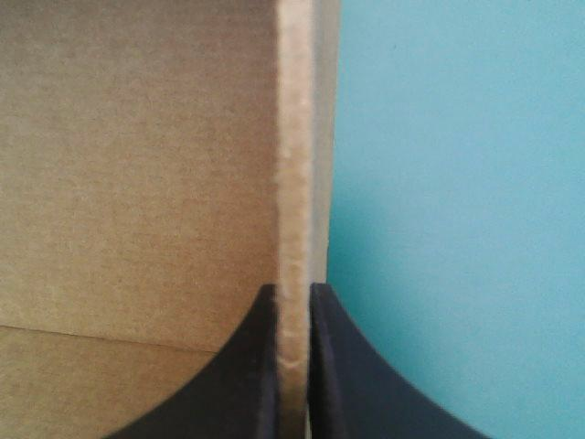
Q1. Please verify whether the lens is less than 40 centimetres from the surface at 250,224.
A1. yes

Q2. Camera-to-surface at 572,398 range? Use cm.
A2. around 31.0 centimetres

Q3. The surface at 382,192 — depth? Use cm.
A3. around 36.8 centimetres

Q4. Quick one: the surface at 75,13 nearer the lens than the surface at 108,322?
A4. yes

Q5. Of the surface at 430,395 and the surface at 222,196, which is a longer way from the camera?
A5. the surface at 430,395

